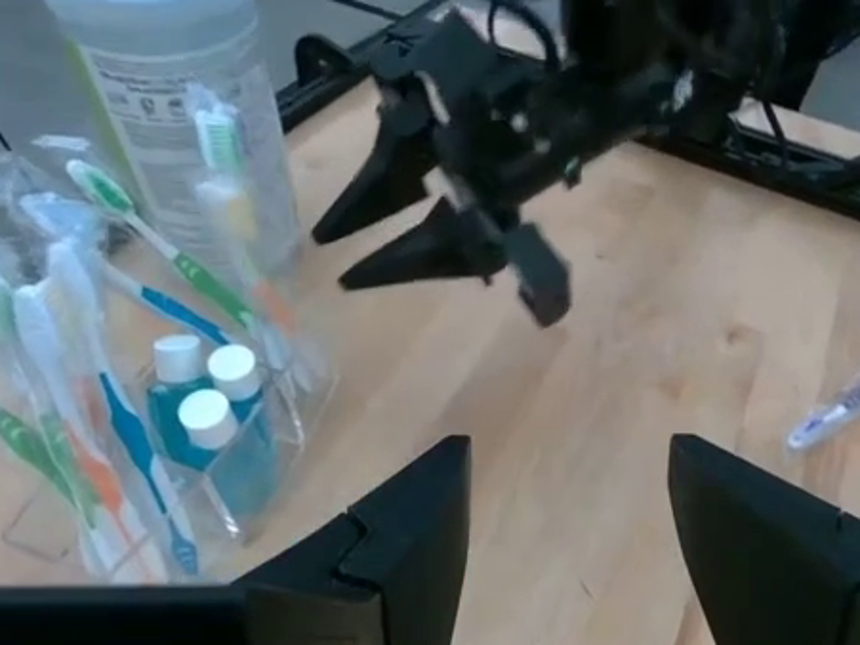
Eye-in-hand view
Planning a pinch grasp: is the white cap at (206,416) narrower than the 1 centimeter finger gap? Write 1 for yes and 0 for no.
0
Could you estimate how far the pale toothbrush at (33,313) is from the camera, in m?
0.225
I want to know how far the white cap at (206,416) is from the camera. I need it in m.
0.293
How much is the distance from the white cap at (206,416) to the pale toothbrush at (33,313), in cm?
8.7
